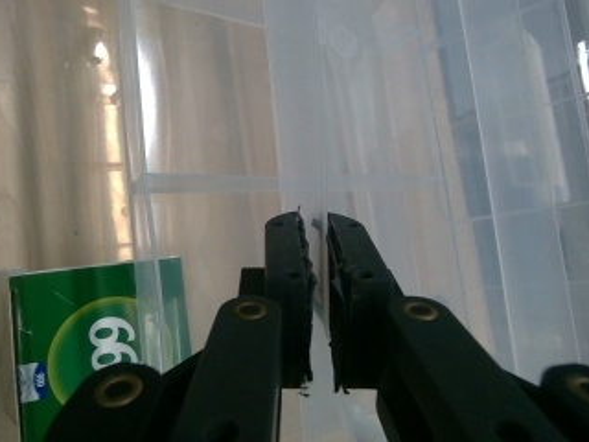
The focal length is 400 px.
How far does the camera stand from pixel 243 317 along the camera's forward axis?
71 millimetres

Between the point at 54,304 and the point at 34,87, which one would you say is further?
the point at 34,87

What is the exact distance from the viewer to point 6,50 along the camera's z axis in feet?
0.786

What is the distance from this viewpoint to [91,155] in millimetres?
259

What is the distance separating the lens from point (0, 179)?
0.228 m

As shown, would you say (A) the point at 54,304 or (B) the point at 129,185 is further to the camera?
(B) the point at 129,185

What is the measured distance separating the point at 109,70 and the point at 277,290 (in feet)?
0.850

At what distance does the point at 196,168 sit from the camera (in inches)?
11.08

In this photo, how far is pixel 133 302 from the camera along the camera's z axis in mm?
187

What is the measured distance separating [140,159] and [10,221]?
8.6cm

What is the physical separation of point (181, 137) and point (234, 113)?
4.5cm

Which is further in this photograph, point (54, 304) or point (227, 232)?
point (227, 232)

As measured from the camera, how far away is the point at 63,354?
0.167 m

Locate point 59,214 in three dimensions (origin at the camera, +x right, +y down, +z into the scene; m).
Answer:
(-0.147, -0.004, 0.243)

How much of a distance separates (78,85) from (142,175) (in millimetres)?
74

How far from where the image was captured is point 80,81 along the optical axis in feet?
0.858

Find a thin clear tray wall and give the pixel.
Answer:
[319, 139]

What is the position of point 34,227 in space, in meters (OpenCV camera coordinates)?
(-0.158, 0.004, 0.234)
